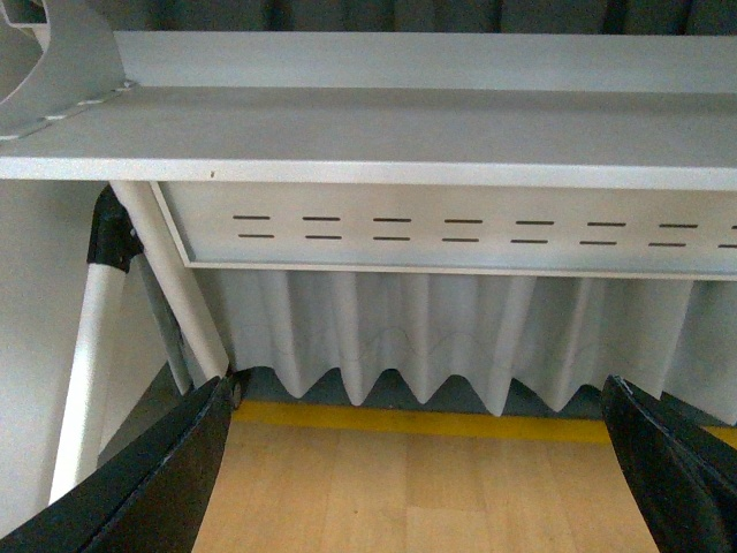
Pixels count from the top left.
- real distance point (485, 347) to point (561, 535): 11.4 inches
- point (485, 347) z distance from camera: 30.4 inches
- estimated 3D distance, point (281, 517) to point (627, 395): 26.6 inches
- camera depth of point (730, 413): 26.5 inches
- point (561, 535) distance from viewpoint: 25.1 inches
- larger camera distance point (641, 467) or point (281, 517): Point (281, 517)
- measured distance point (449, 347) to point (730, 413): 16.7 inches
